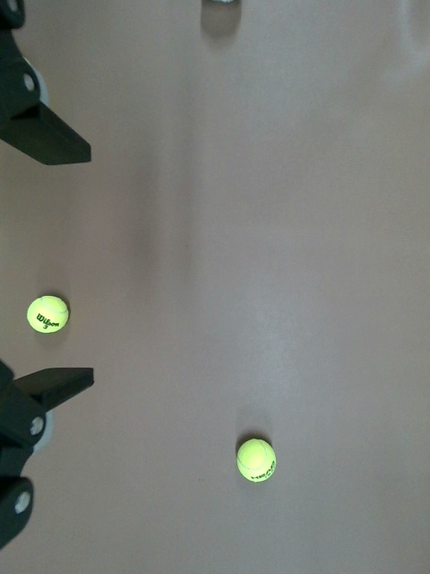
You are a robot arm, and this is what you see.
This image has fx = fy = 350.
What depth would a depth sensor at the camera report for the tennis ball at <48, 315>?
Its depth is about 23.9 in.

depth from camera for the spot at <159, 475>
That's 25.2 in.

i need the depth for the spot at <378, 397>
Estimated at 24.0 in.

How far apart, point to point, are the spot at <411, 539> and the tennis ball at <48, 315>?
I'd say 29.2 in.

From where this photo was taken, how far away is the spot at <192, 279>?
It's roughly 25.4 in from the lens.

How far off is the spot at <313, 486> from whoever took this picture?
About 24.1 in from the camera.

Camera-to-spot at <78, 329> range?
26.1 in, roughly.

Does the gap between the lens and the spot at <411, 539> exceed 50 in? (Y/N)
N

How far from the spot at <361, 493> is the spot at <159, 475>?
Close to 14.3 in.

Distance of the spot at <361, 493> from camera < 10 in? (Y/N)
N

